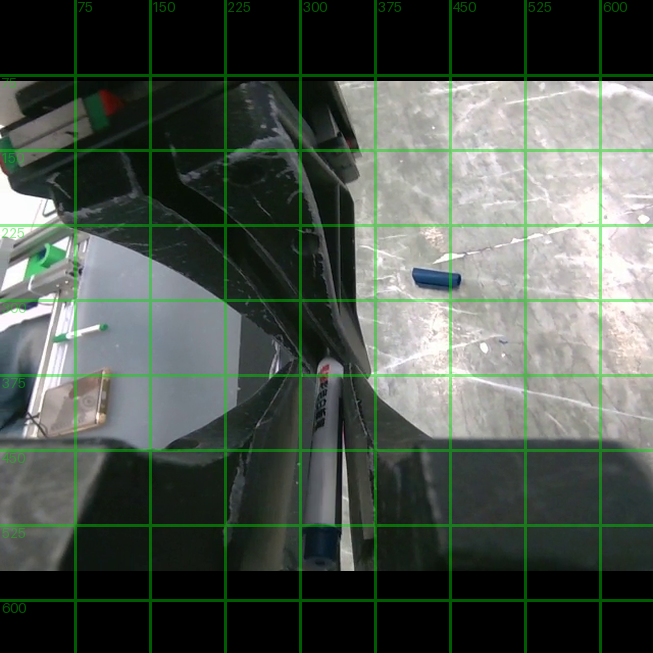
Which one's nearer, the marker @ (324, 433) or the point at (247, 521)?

point at (247, 521)

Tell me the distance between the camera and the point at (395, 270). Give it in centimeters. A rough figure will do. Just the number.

38

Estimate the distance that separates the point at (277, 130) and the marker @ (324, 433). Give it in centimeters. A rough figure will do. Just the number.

8

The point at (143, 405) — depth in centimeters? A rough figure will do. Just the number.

50

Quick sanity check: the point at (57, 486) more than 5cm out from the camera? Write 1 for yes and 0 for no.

0

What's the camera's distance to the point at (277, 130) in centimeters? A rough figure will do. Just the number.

7

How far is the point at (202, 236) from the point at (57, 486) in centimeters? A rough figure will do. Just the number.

8

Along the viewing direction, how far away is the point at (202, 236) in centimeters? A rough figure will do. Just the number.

10

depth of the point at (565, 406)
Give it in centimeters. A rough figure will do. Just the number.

27

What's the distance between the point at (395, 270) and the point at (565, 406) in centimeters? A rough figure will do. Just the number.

18

